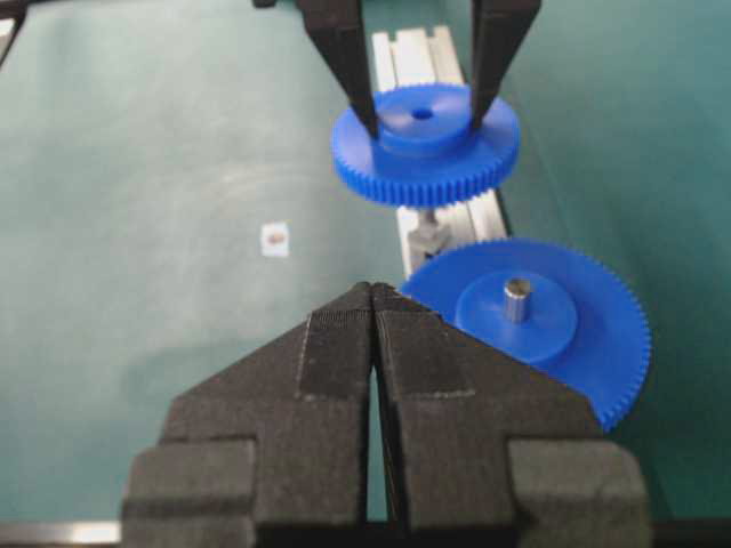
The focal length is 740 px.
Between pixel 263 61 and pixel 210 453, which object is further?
pixel 263 61

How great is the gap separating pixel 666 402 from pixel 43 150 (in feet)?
1.553

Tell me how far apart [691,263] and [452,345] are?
0.362 meters

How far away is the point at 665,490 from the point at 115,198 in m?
0.394

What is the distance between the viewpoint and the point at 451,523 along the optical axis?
7.8 cm

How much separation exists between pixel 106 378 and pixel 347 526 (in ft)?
1.206

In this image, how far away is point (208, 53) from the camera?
0.645 meters

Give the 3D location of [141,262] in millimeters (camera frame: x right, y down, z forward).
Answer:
(-141, -15, 477)

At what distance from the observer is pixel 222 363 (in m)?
0.415

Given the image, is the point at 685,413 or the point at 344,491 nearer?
the point at 344,491

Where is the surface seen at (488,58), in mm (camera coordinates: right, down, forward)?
(54, -96, 316)

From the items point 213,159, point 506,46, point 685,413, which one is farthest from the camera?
point 213,159

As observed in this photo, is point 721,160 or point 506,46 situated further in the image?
point 721,160

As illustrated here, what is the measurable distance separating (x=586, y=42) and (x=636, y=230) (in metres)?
0.218

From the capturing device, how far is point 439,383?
10.0cm

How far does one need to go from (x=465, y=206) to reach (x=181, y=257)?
18.3 cm

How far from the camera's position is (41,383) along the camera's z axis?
41.8cm

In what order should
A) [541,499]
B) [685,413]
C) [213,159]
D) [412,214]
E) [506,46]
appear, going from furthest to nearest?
[213,159]
[412,214]
[685,413]
[506,46]
[541,499]

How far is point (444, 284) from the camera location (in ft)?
1.220

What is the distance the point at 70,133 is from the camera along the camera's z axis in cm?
58.4

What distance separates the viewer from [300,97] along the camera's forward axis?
585mm

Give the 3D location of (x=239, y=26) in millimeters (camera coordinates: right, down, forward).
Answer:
(-110, -234, 671)

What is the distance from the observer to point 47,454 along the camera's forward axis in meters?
0.385
